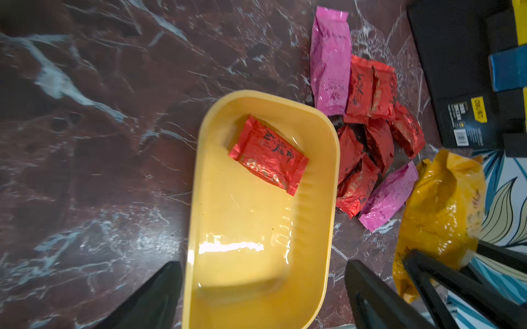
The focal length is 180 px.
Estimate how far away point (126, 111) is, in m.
0.185
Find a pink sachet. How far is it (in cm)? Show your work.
Location: (330, 54)
Edges: (310, 60), (350, 62)
Apparent span = √((350 − 310)² + (62 − 60)²) = 40 px
Real span ≈ 5.9 cm
Depth = focal length × real span / apparent span = 180 × 5.9 / 40 = 26.6 cm
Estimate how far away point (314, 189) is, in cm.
24.9
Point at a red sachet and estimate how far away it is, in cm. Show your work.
Location: (262, 151)
Edges: (239, 136), (300, 178)
Apparent span = √((300 − 239)² + (178 − 136)²) = 74 px
Real span ≈ 9.5 cm
Depth = focal length × real span / apparent span = 180 × 9.5 / 74 = 23.1 cm
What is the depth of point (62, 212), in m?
0.168
